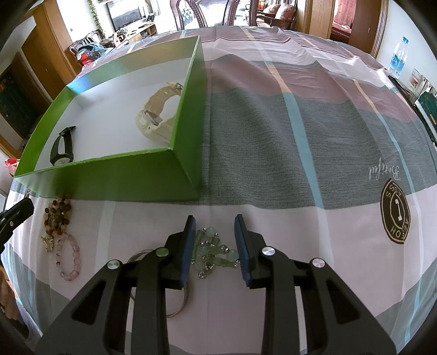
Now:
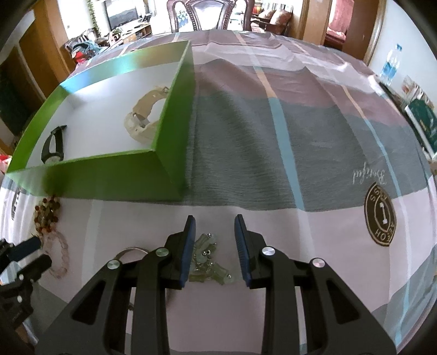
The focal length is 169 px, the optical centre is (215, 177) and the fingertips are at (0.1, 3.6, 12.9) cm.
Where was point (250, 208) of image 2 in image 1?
[268, 207]
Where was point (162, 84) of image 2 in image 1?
[174, 80]
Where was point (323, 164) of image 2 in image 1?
[340, 161]
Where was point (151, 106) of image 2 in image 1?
[163, 104]
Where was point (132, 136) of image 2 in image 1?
[145, 135]
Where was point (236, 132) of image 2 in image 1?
[253, 130]
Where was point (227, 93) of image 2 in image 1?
[241, 90]
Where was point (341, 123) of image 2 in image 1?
[355, 118]
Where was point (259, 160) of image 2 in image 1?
[277, 158]
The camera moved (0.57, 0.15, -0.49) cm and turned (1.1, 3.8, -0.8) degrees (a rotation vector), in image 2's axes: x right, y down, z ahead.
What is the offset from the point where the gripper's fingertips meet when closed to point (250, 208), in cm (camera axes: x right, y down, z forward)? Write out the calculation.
In image 1: (268, 207)
Lens distortion: small
Without the rotation = (268, 207) rotated by (-1.1, -3.8, 0.8) degrees = (256, 210)
Shift in x = 256 - 250 = 6 px, too small to triangulate
Depth by eye ~ 14.0 cm
Right of the camera = (x - centre x) * depth / focal length = (250 - 215) * 14.0 / 169 = 2.9 cm
Down from the camera = (y - centre y) * depth / focal length = (208 - 177) * 14.0 / 169 = 2.6 cm
From the fingertips = (right, down, depth) - fingertips = (2.9, 2.6, 14.0) - (0.1, 3.6, 12.9) = (2.8, -1.0, 1.1) cm
Would the fingertips close on that exact spot? maybe
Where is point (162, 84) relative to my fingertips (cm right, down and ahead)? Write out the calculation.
In image 1: (174, 80)
Lens distortion: too large to triangulate
Depth by eye ~ 23.6 cm
Right of the camera ~ -8.7 cm
Down from the camera ~ -15.3 cm
From the fingertips = (right, down, depth) - fingertips = (-8.7, -15.3, 23.6) - (0.1, 3.6, 12.9) = (-8.8, -18.9, 10.7) cm
Would the fingertips close on that exact spot? no
